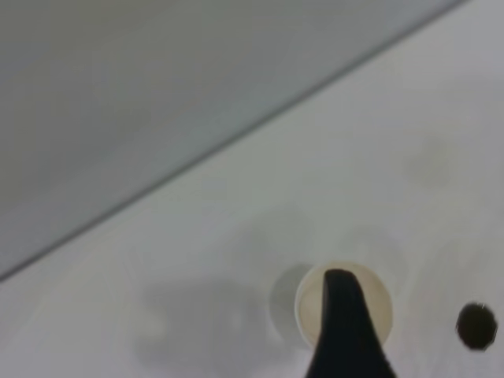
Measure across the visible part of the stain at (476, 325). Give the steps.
Actual size ≈ 5.1 cm
Edges: (470, 349), (482, 304)
Size in pixels = sqrt((482 - 470)^2 + (349 - 304)^2) = 47 px
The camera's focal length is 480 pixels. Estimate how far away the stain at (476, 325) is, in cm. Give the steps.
Distance from the camera = focal length * actual size / size in pixels = 480 * 5.1 / 47 = 52.1 cm
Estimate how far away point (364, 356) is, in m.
0.086
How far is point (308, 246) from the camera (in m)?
0.551
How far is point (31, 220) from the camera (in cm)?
47.8
